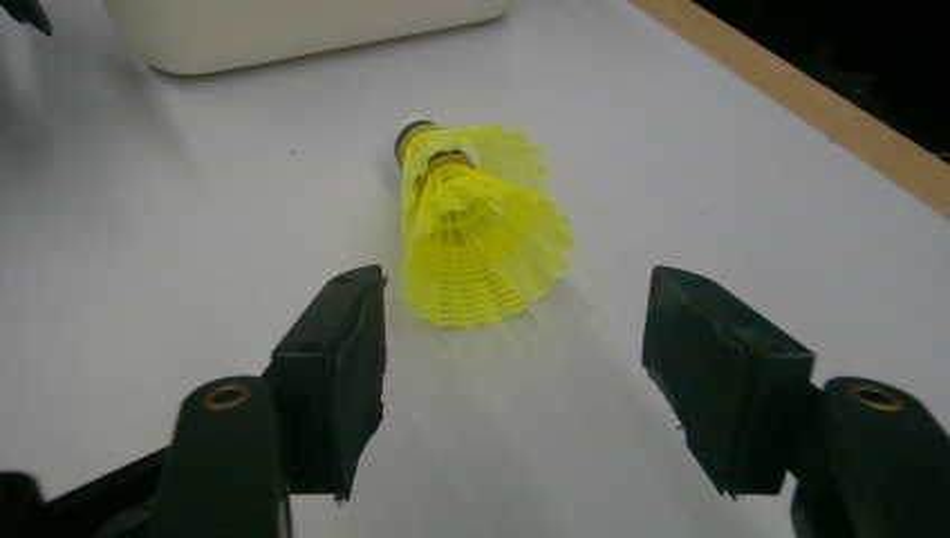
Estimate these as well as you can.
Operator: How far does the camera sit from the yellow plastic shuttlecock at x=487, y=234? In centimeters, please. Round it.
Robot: Around 21cm.
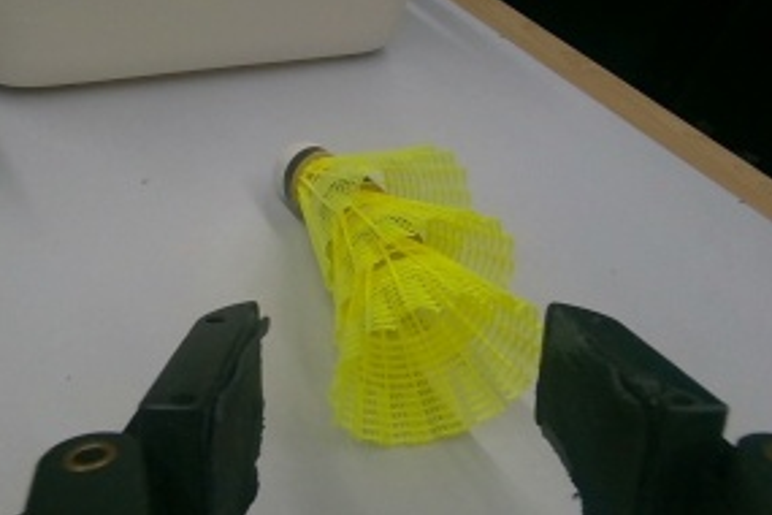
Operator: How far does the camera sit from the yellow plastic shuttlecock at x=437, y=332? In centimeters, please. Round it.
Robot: Around 20cm.
